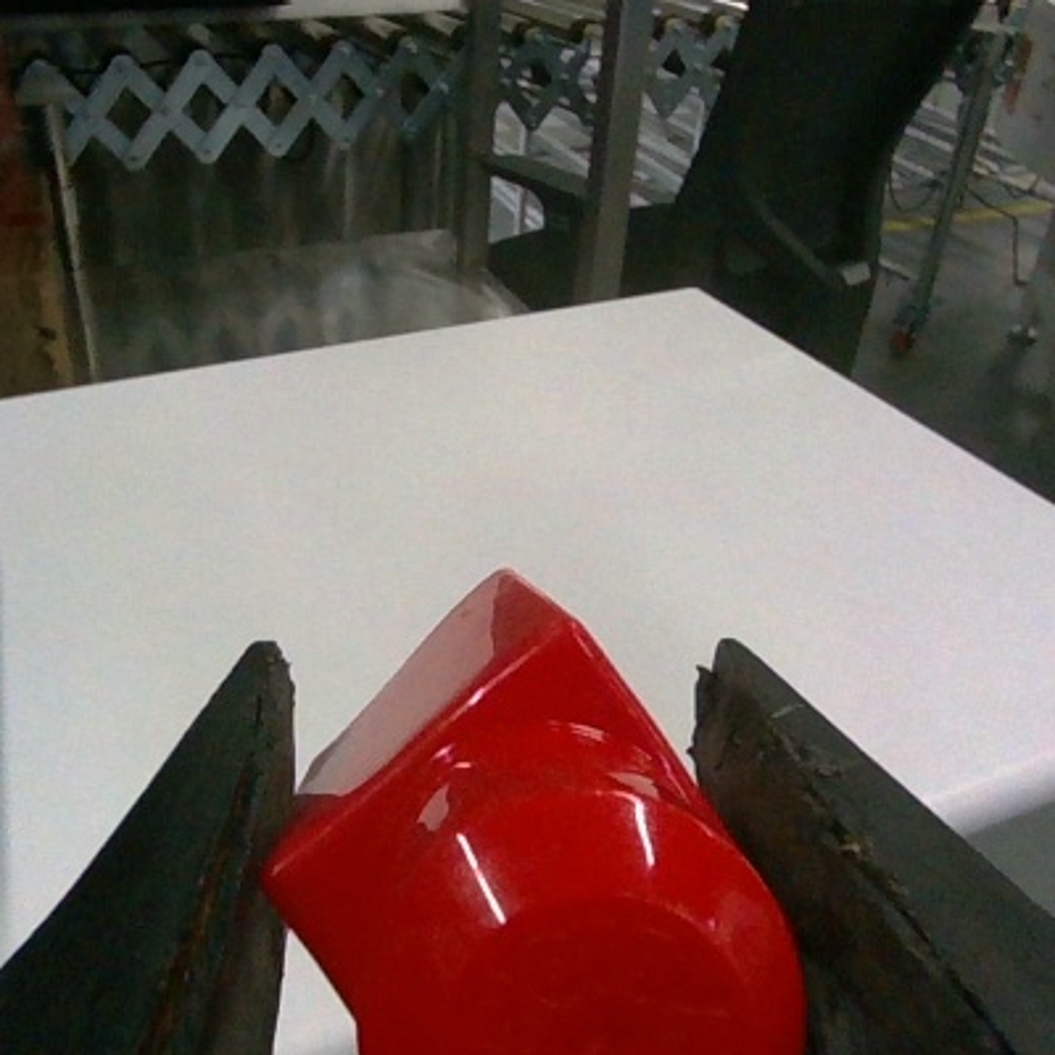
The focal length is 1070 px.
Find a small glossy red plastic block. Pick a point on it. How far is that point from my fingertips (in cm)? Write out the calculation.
Where the fingertips would meet: pixel (491, 702), depth ≈ 10.1 cm
Small glossy red plastic block: pixel (502, 869), depth ≈ 6.9 cm
Forward = object depth − fingertip depth = 6.9 − 10.1 = -3.2 cm
Right of the fingertips ≈ -0.2 cm
Down from the fingertips ≈ 0.4 cm
Distance = √(forward² + right² + down²) = √((-3.2)² + (-0.2)² + 0.4²) = 3.2 cm
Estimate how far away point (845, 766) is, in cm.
7.9
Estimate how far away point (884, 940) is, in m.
0.073
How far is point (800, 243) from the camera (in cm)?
137.2
